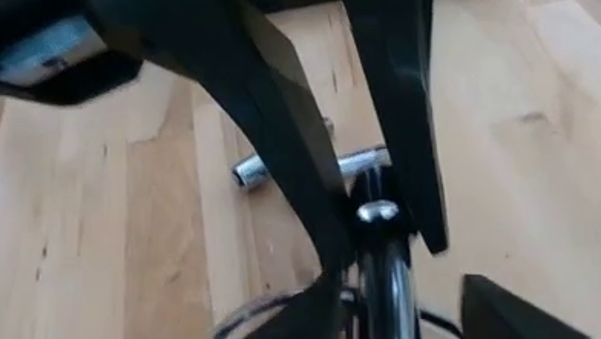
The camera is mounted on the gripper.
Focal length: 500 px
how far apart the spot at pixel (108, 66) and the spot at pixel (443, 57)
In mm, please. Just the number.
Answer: 259
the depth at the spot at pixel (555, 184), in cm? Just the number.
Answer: 27.0
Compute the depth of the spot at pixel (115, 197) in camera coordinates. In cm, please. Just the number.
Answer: 30.8
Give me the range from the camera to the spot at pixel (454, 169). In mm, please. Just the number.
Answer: 287
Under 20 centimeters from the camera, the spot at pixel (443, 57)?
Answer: no
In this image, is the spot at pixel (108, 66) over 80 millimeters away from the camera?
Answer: yes
